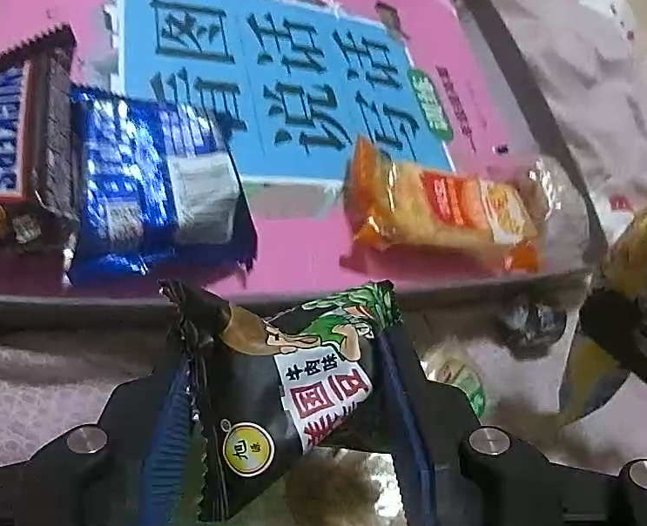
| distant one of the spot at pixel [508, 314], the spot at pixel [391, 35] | The spot at pixel [391, 35]. |
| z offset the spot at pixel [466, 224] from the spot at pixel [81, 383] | 76 millimetres. |
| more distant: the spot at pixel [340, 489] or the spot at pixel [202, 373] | The spot at pixel [340, 489]. |
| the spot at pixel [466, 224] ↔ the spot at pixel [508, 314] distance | 51 millimetres. |
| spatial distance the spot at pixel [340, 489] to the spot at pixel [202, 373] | 81 millimetres. |
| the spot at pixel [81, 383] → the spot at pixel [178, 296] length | 61 millimetres. |
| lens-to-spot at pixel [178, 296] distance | 110 millimetres. |
